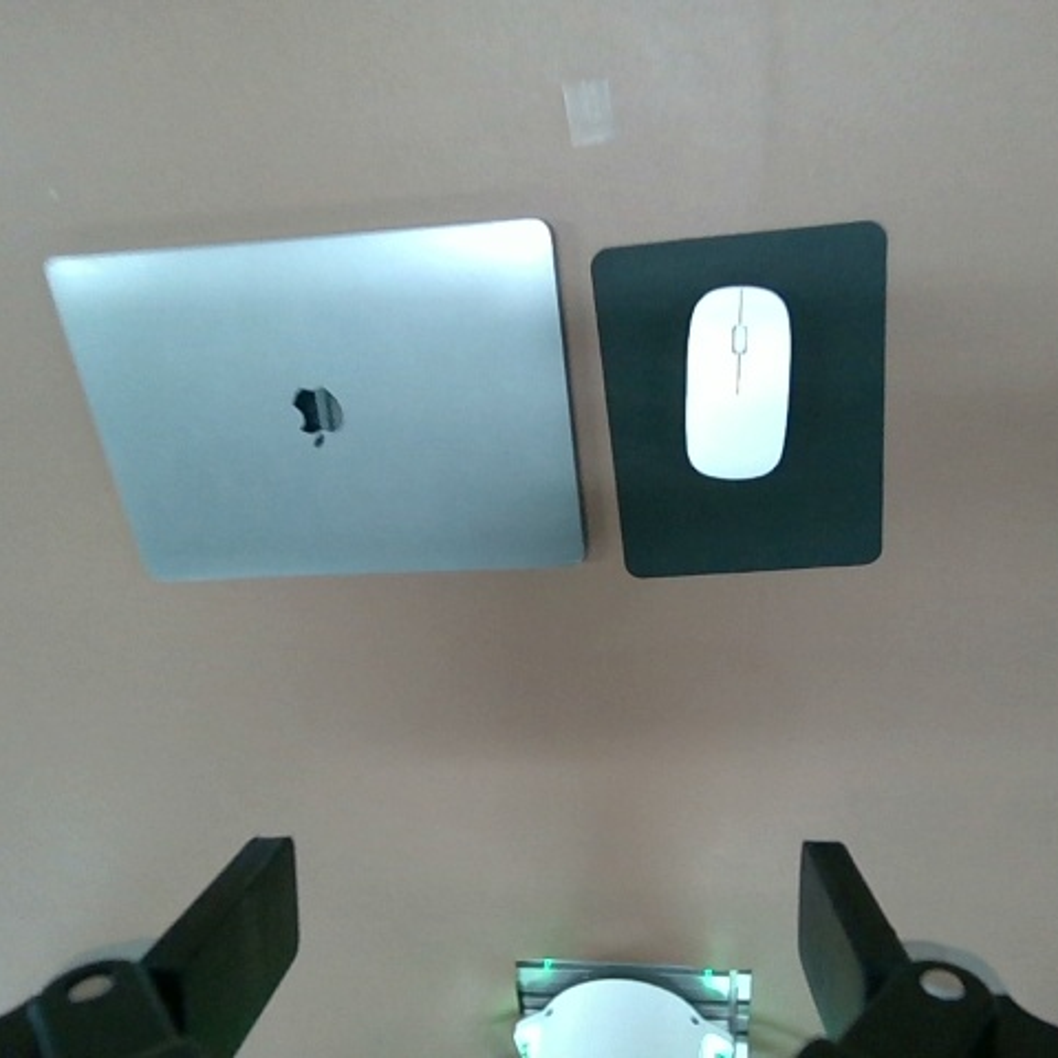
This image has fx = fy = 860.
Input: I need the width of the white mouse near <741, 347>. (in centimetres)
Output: It's about 5.7cm across.
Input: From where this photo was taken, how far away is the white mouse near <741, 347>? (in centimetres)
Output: Roughly 47.3cm.
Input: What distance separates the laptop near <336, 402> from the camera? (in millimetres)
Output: Around 517mm.
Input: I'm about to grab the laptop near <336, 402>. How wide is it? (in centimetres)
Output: The laptop near <336, 402>: about 21.2cm.
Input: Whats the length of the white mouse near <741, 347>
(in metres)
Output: About 0.111m.
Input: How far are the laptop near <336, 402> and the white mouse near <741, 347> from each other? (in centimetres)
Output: Looks like 24.4cm.
